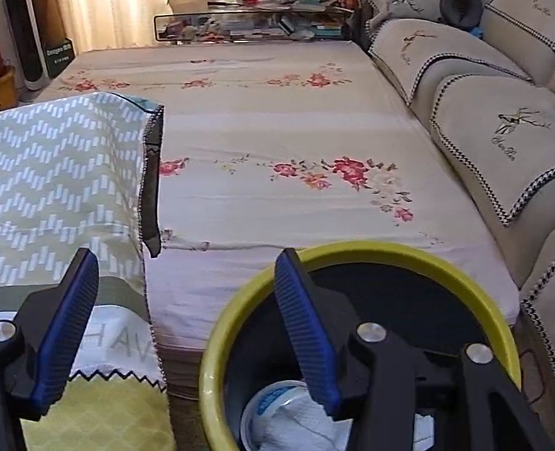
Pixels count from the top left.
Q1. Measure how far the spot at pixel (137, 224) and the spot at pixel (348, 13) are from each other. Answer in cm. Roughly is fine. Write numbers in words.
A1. Two hundred thirty-six centimetres

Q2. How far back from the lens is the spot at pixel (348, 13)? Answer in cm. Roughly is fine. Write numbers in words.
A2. Two hundred seventeen centimetres

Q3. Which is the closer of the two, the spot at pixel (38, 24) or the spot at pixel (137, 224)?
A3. The spot at pixel (137, 224)

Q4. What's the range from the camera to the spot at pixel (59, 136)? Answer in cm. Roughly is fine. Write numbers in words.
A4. Thirty-three centimetres

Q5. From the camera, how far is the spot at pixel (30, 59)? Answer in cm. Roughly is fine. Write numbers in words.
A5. One hundred eighty-seven centimetres

